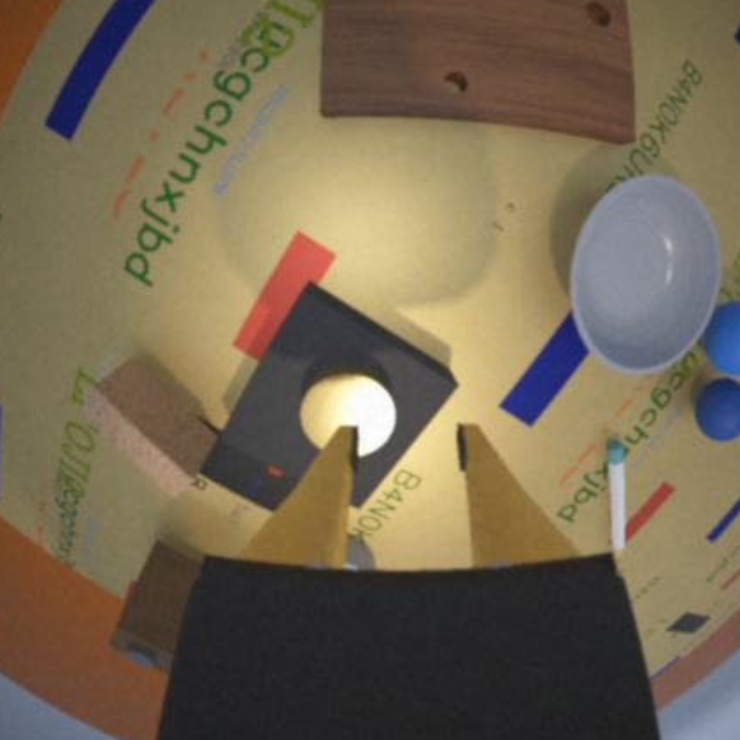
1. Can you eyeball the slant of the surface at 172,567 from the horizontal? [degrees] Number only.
90
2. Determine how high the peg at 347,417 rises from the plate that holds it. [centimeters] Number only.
1.1
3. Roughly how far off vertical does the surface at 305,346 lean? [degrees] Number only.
90
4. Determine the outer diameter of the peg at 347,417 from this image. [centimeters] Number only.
3.7
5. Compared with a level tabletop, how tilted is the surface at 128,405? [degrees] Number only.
89
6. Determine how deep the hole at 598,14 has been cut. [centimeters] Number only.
1.0
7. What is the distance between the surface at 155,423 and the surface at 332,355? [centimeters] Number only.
8.7
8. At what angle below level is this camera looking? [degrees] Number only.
68
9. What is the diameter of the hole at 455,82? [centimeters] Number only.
1.0
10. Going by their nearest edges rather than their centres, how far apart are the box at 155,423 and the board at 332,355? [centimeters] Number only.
1.3
